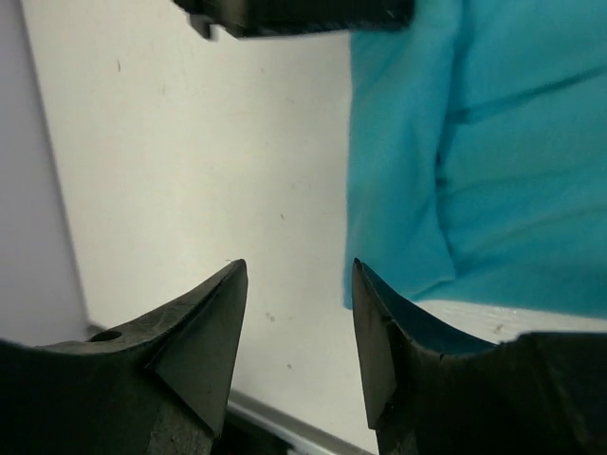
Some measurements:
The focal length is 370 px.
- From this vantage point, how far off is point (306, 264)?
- ~25.8 centimetres
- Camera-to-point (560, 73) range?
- ~14.8 centimetres
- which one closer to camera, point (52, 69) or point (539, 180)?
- point (539, 180)
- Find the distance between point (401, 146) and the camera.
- ~18.7 centimetres
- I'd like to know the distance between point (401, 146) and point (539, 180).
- ~6.3 centimetres
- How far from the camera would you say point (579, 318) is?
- ~16.0 centimetres
